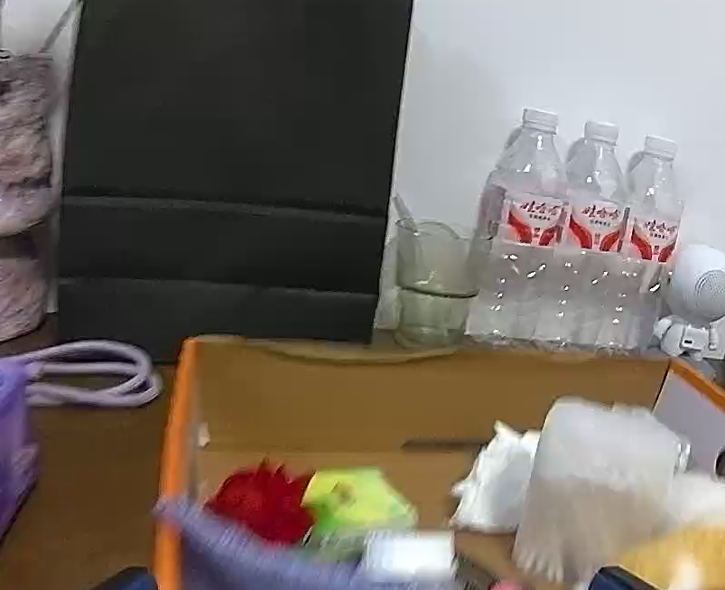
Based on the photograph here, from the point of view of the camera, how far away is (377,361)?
1.311 ft

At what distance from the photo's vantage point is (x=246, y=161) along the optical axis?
49.1cm

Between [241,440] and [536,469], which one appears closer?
[536,469]

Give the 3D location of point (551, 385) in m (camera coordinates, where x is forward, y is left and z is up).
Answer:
(0.429, -0.124, -0.057)

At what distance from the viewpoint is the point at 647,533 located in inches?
11.14

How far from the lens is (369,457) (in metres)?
0.41

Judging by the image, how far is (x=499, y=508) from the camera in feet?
1.11

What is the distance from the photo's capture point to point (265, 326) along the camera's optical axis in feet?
1.71

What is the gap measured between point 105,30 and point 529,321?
1.472 ft

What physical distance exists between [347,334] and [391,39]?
0.23 m

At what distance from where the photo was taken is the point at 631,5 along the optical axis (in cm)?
58.8

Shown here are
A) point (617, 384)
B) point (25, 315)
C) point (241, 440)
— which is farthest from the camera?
point (25, 315)

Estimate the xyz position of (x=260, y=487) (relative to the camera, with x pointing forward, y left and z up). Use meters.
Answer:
(0.290, 0.046, -0.085)

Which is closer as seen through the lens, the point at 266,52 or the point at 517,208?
the point at 266,52

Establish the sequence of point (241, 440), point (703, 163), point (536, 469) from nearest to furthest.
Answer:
point (536, 469) → point (241, 440) → point (703, 163)

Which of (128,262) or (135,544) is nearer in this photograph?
(135,544)

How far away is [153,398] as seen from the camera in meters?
0.45

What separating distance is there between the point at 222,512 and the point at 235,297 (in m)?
0.26

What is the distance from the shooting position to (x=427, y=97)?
0.60 m

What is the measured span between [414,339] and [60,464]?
339mm

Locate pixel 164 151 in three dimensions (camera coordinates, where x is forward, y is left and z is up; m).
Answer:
(0.480, 0.145, 0.109)

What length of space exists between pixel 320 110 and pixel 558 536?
1.112 feet

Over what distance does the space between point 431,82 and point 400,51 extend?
12.4cm
